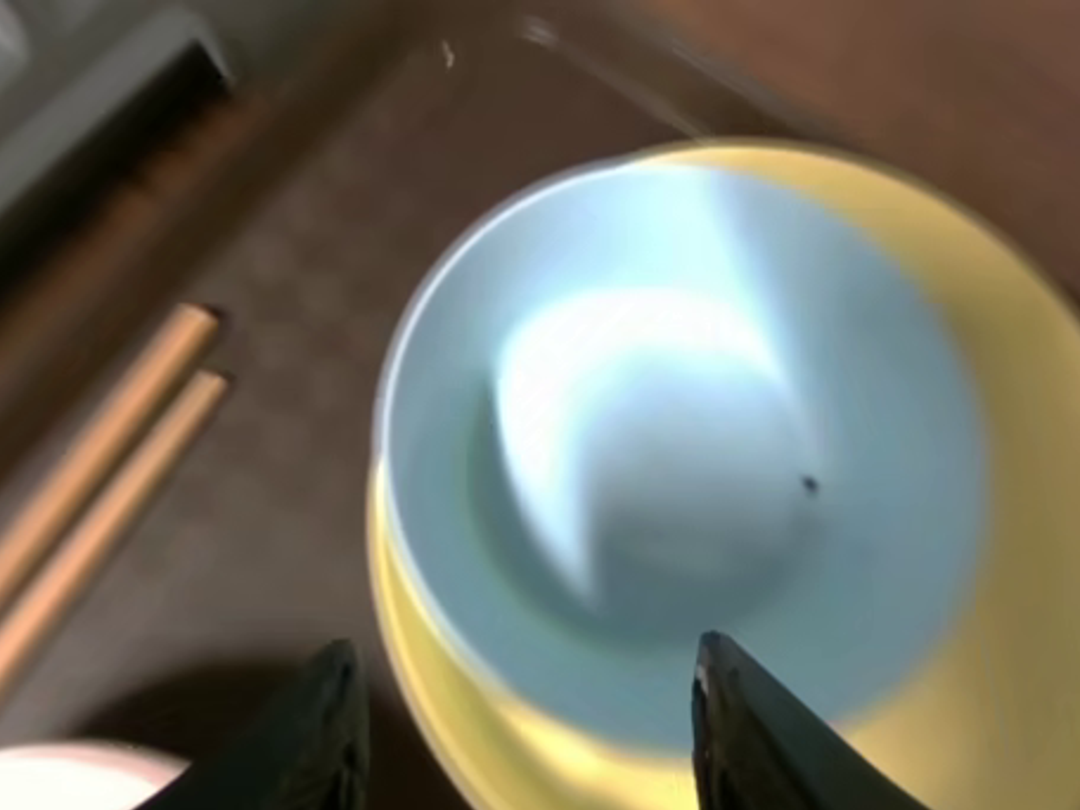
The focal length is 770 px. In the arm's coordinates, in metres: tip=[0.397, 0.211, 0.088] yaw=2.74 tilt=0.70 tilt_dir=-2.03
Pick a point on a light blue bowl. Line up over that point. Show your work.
Light blue bowl: at (680, 436)
Going straight down, the gripper lands at: (500, 680)
Offset right in the image: about 0.047 m
Offset up in the image: about 0.057 m
Image right, in the arm's axes = (cos(yaw), sin(yaw)) = (cos(2.74), sin(2.74)) = (-0.920, 0.391)
Image up, in the arm's axes = (-sin(yaw), cos(yaw)) = (-0.391, -0.920)
Move = offset right * image right + offset up * image up = 0.047 * (-0.920, 0.391) + 0.057 * (-0.391, -0.920) = (-0.066, -0.034) m
Goal = tip + move = (0.397, 0.211) + (-0.066, -0.034) = (0.331, 0.177) m
Distance to move = sqrt((-0.066)^2 + (-0.034)^2) = 0.074 m
Lined up before the move (within 0.02 m)? 0.074 >= 0.02, so no
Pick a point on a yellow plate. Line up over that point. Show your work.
Yellow plate: at (1007, 735)
Going straight down, the gripper lands at: (500, 680)
Offset right in the image: about 0.120 m
Offset up in the image: about -0.015 m
Image right, in the arm's axes = (cos(yaw), sin(yaw)) = (cos(2.74), sin(2.74)) = (-0.920, 0.391)
Image up, in the arm's axes = (-sin(yaw), cos(yaw)) = (-0.391, -0.920)
Move = offset right * image right + offset up * image up = 0.120 * (-0.920, 0.391) + (-0.015) * (-0.391, -0.920) = (-0.105, 0.061) m
Goal = tip + move = (0.397, 0.211) + (-0.105, 0.061) = (0.292, 0.272) m
Distance to move = sqrt((-0.105)^2 + 0.061^2) = 0.121 m
Lined up before the move (within 0.02 m)? 0.121 >= 0.02, so no
